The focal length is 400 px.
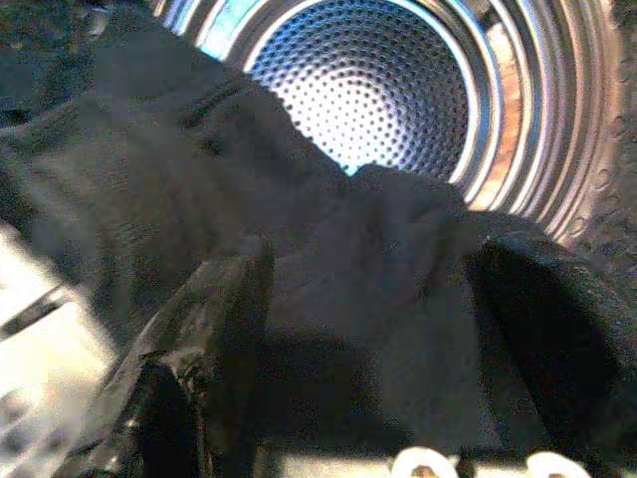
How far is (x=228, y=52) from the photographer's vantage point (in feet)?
1.700

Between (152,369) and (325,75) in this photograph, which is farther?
(325,75)

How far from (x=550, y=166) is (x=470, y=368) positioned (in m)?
0.468

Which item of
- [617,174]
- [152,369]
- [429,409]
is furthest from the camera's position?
[617,174]

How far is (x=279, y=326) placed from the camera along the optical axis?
0.094 m

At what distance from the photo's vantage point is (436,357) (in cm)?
9.7

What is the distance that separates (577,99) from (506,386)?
0.484 m

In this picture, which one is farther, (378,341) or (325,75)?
(325,75)

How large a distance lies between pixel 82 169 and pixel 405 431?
9.8cm

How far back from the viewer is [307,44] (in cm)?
52.7

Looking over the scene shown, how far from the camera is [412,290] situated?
111 mm

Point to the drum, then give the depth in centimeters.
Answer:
(367,90), 53.2 centimeters

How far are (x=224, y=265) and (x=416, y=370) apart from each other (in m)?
0.053

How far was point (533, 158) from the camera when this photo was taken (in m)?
0.491

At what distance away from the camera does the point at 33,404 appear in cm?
10.4

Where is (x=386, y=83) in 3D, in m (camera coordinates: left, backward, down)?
(-0.089, -0.529, -0.198)

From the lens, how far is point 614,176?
0.415 meters

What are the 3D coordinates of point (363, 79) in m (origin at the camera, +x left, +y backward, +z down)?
(-0.059, -0.531, -0.204)
